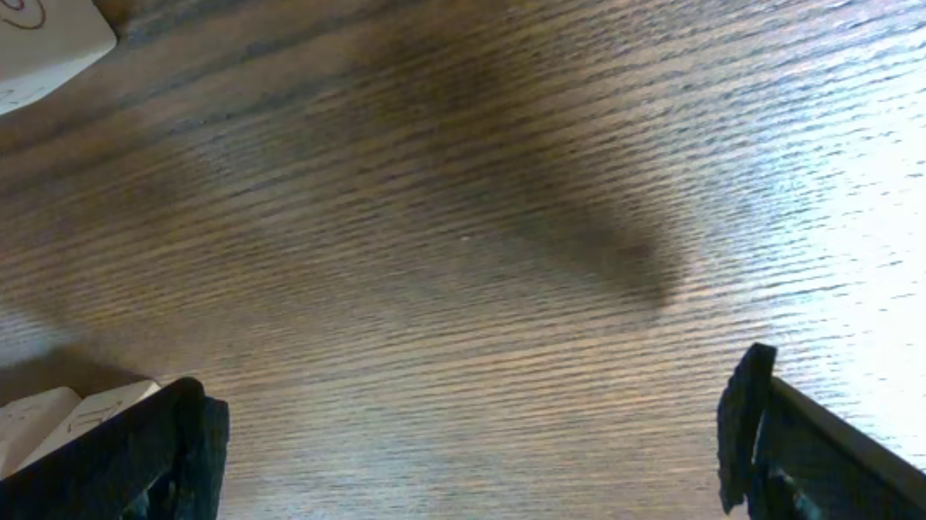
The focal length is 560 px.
Sideways move to line up with the block at x=4, y=30, please.
A) 0.070m left
B) 0.070m right
A)
remaining gripper advance to the block at x=4, y=30?
A) 0.043m
B) 0.020m
C) 0.092m
B)
Point the gripper at the block at x=4, y=30: going by the camera picture, up or down?
A) up
B) down
A)
